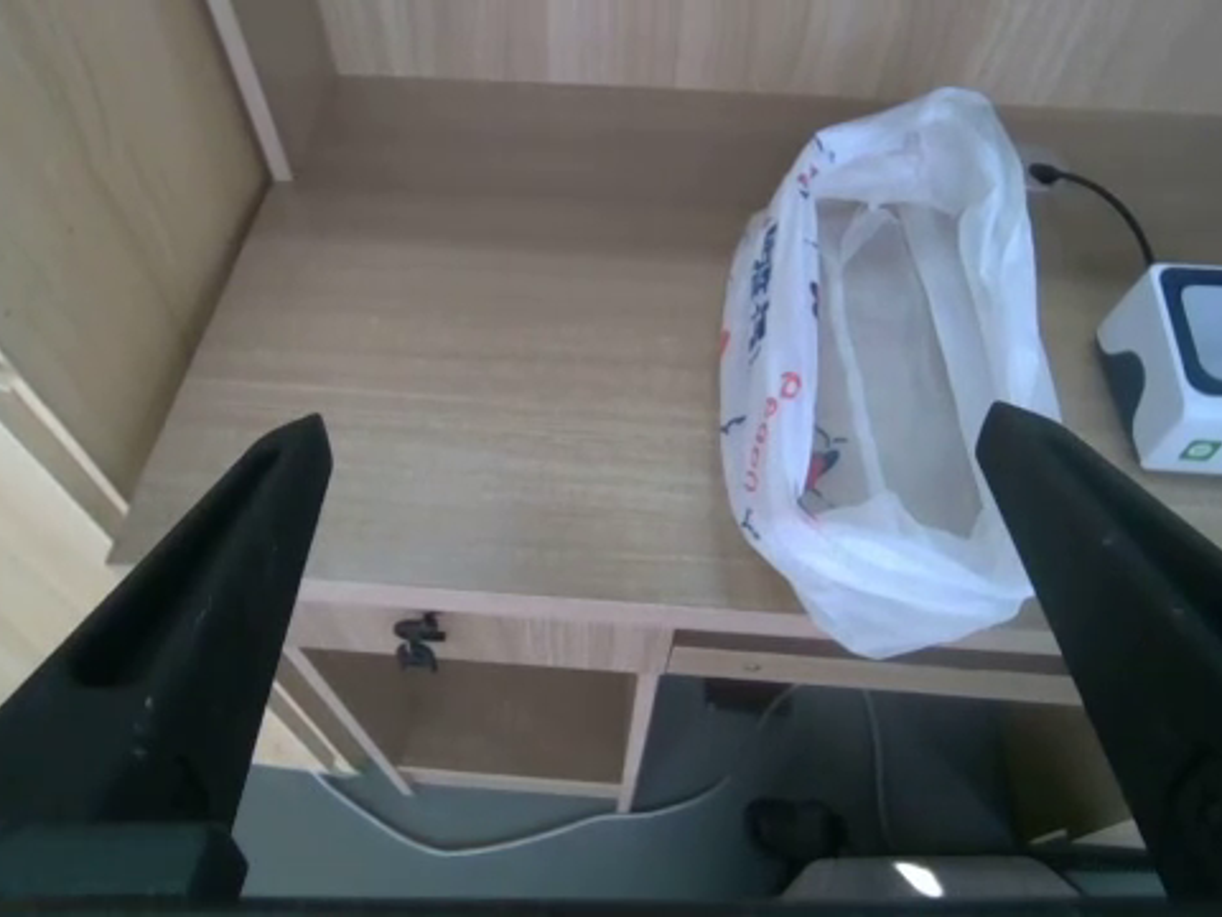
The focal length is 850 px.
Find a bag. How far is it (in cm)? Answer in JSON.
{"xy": [882, 340], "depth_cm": 55.0}
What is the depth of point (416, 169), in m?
0.65
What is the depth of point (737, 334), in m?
0.50
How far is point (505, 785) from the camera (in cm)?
102.2
